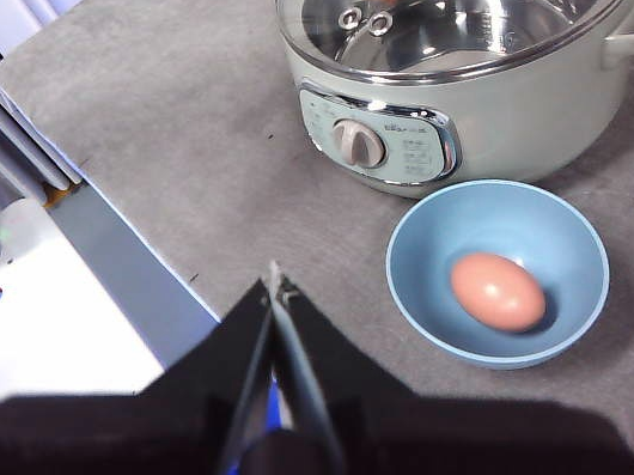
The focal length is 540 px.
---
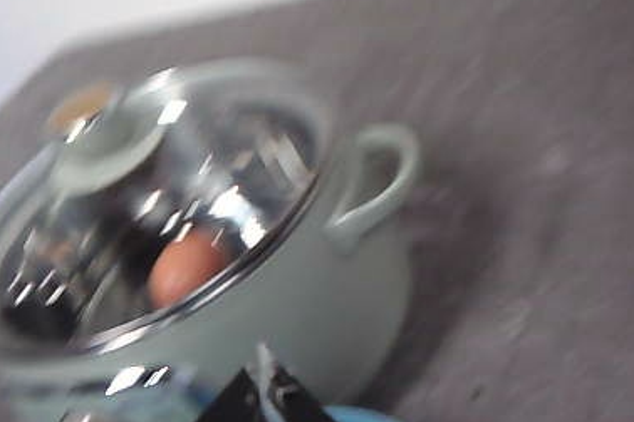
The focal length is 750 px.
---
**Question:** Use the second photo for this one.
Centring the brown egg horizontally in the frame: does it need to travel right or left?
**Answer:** right

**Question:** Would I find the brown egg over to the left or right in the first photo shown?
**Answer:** right

